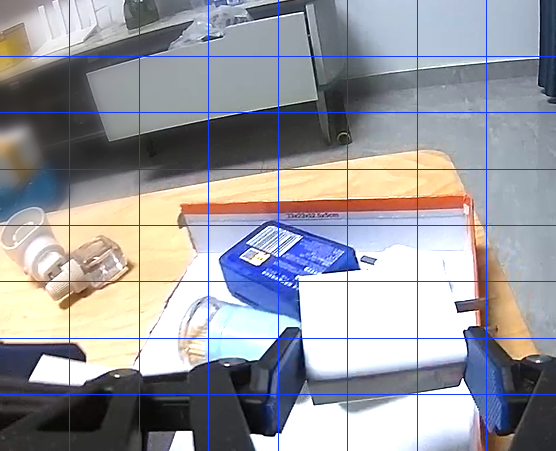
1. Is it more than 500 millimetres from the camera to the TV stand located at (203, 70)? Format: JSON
{"result": true}
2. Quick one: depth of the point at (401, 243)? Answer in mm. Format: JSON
{"result_mm": 334}
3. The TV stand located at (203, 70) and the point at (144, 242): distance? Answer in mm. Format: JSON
{"result_mm": 809}
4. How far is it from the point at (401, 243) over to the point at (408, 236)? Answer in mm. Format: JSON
{"result_mm": 8}
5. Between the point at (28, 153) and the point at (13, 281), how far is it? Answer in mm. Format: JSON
{"result_mm": 1028}
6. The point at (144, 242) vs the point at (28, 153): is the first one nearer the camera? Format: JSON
{"result": true}
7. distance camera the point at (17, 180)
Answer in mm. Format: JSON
{"result_mm": 1264}
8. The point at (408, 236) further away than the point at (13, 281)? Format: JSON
{"result": false}
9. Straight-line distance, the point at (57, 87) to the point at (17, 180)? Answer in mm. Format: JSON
{"result_mm": 296}
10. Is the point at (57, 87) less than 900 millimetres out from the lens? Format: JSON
{"result": false}
